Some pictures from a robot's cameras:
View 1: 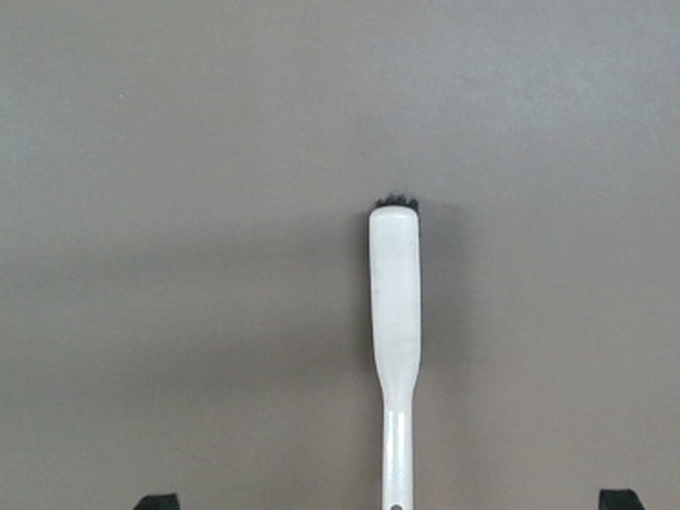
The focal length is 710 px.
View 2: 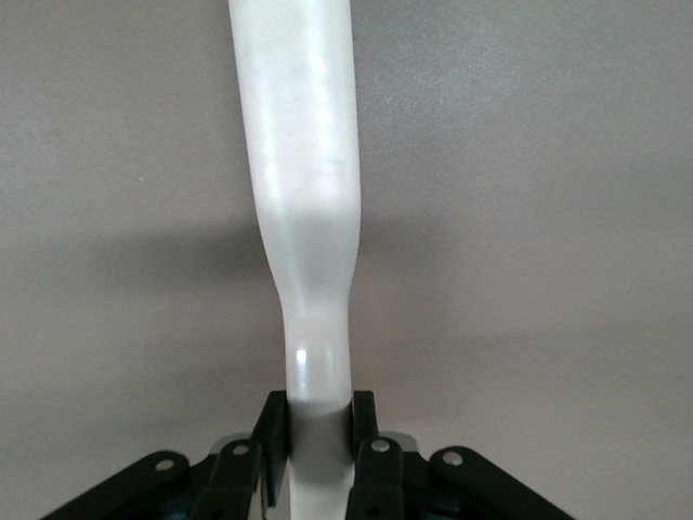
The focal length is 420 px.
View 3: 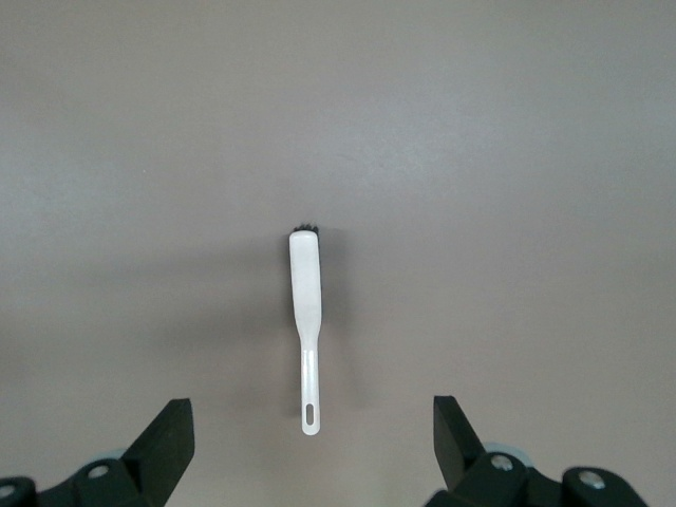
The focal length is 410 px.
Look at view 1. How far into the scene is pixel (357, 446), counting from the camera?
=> The depth is 64.0 centimetres.
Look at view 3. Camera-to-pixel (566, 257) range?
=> The camera is 59.9 centimetres from pixel (566, 257).
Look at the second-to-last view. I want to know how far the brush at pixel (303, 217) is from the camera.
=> The depth is 13.4 centimetres.
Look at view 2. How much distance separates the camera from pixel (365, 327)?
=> Roughly 20.3 centimetres.
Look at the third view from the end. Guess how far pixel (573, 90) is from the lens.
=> Roughly 55.7 centimetres.
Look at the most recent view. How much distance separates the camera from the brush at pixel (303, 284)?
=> Roughly 56.5 centimetres from the viewpoint.
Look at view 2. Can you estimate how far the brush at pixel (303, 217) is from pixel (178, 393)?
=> They're about 13.7 centimetres apart.
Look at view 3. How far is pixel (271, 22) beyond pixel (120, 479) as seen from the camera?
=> It's 44.5 centimetres farther away.
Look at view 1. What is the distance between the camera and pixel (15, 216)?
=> 64.1 centimetres from the camera.
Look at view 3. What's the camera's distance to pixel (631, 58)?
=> Pixel (631, 58) sits about 55.4 centimetres away.
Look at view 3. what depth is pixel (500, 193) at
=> Roughly 58.4 centimetres from the viewpoint.
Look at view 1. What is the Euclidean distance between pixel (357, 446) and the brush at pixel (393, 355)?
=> Estimated: 11.3 centimetres.
